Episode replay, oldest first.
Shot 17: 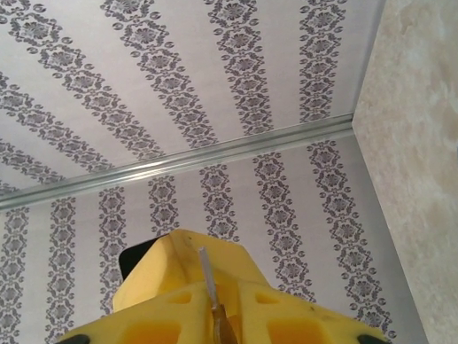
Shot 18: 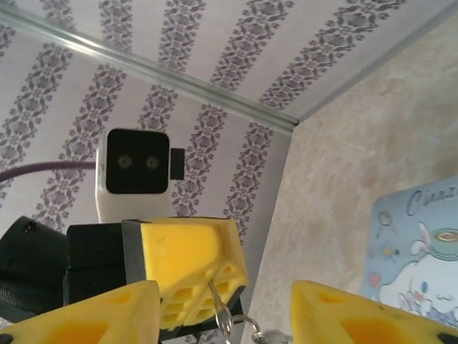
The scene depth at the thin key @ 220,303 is 6.5 in.
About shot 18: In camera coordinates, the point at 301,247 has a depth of 24.7 in.
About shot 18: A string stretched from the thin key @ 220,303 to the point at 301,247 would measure 19.2 in.
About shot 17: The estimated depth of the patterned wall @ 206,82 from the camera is 25.1 in.
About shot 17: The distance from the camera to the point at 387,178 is 24.5 in.
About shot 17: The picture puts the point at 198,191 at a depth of 33.6 in.
